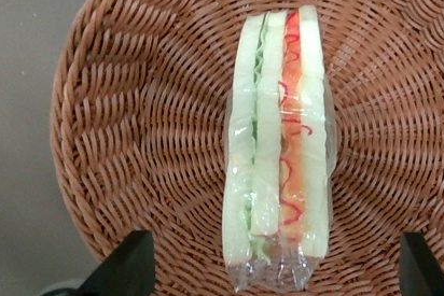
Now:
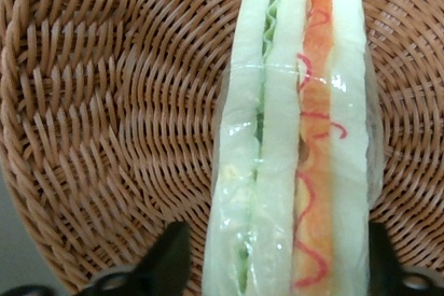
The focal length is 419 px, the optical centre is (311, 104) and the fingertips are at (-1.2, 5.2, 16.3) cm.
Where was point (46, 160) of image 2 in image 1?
[90, 168]
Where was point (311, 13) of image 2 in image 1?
[287, 53]
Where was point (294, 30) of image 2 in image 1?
[275, 65]
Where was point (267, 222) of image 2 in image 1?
[263, 185]
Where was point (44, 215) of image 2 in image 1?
[89, 209]
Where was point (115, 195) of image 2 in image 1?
[139, 196]
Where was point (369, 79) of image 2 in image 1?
[326, 96]
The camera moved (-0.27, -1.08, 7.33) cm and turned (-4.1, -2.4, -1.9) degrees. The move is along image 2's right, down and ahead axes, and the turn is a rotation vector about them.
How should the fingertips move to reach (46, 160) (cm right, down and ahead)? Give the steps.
Same point in image 1: (90, 168)
Lens distortion: small
Corrected for the turn = (90, 168) rotated by (4.1, 2.4, 1.9) degrees = (112, 130)
Parallax in x = 112 - 46 = 66 px
Pixels from centre = 112 - 311 = -199 px
Depth = (focal length * move right - pixels from centre * move ahead) / parallax = (419 * (-0.27) - (-199) * 7.33) / 66 = (-113.13 - (-1458.67)) / 66 = 1345.54 / 66 = 20.4 cm
Right of the camera = (x - centre x) * depth / focal length = (46 - 311) * 20.4 / 419 = -12.9 cm
Down from the camera = (y - centre y) * depth / focal length = (160 - 104) * 20.4 / 419 = 2.7 cm
From the fingertips = (right, down, depth) - fingertips = (-12.9, 2.7, 20.4) - (-1.2, 5.2, 16.3) = (-11.7, -2.5, 4.1) cm
Would closing now pinch that exact spot? no
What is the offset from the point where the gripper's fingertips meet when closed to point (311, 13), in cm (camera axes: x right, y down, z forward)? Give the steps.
Same point in image 1: (287, 53)
Lens distortion: small
Corrected for the turn = (287, 53) rotated by (4.1, 2.4, 1.9) degrees = (307, 22)
Parallax in y = 22 - 13 = 9 px, too small to triangulate
Estimated depth ≈ 15.0 cm
Right of the camera = (x - centre x) * depth / focal length = (311 - 311) * 15.0 / 419 = 0.0 cm
Down from the camera = (y - centre y) * depth / focal length = (13 - 104) * 15.0 / 419 = -3.3 cm
From the fingertips = (right, down, depth) - fingertips = (0.0, -3.3, 15.0) - (-1.2, 5.2, 16.3) = (1.2, -8.5, -1.3) cm
Would closing now pinch that exact spot? no
